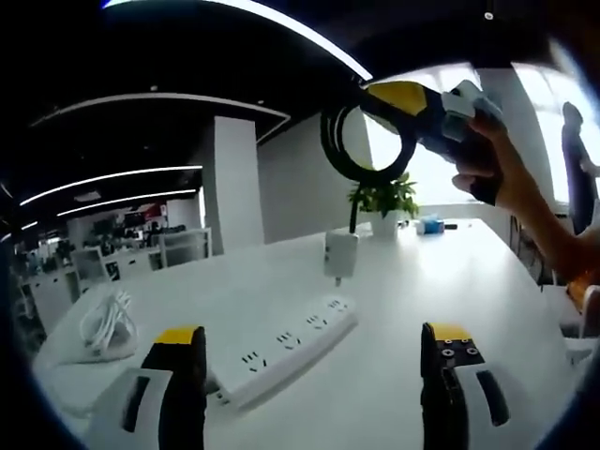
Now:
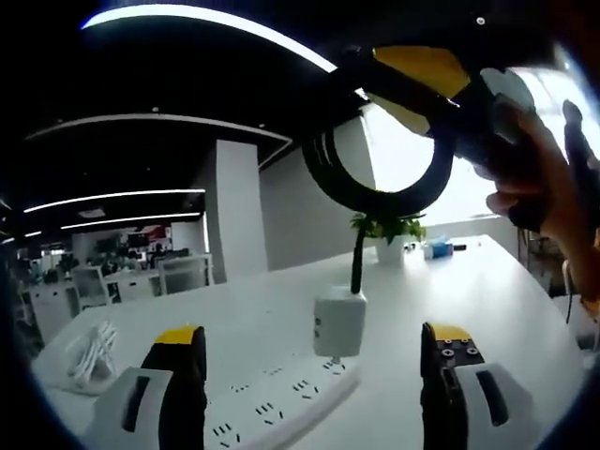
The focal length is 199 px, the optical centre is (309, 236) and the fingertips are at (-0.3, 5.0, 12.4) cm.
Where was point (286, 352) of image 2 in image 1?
[287, 309]
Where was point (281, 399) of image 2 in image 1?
[297, 329]
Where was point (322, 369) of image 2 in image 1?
[328, 308]
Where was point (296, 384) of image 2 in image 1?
[309, 318]
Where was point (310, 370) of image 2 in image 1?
[318, 309]
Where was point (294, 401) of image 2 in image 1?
[308, 331]
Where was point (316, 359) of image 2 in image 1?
[322, 298]
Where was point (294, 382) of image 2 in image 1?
[307, 317]
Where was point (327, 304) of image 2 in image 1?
[333, 236]
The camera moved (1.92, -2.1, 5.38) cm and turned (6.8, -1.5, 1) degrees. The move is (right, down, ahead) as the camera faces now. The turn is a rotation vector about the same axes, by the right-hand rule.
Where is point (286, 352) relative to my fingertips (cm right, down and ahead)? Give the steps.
Match in image 1: (287, 309)
Lens distortion: too large to triangulate
Depth ≈ 27.0 cm
Right of the camera ≈ -3.5 cm
Down from the camera ≈ 18.0 cm
From the fingertips = (right, down, depth) - fingertips = (-3.5, 18.0, 27.0) - (-0.3, 5.0, 12.4) = (-3.2, 13.0, 14.6) cm
Between the fingers? no
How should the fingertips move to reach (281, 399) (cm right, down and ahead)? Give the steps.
Match in image 1: (297, 329)
Lens distortion: too large to triangulate
Depth ≈ 13.3 cm
Right of the camera ≈ -2.5 cm
Down from the camera ≈ 14.8 cm
From the fingertips = (right, down, depth) - fingertips = (-2.5, 14.8, 13.3) - (-0.3, 5.0, 12.4) = (-2.2, 9.8, 0.9) cm
Between the fingers? no
